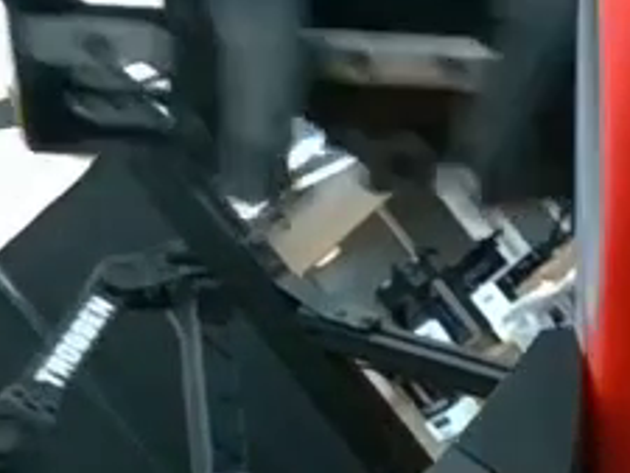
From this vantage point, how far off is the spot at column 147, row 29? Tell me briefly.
Somewhere near 0.221 m.
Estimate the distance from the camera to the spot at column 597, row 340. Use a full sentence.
The camera is 0.079 m from the spot at column 597, row 340.
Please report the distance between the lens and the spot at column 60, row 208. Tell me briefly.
It's 2.288 m away.
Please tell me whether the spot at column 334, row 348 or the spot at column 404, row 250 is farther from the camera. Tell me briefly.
The spot at column 404, row 250 sits farther back.
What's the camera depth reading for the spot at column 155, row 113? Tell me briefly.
It's about 0.235 m away.
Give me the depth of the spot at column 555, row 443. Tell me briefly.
0.071 m, roughly.
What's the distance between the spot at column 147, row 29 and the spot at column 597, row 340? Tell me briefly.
I'd say 0.166 m.
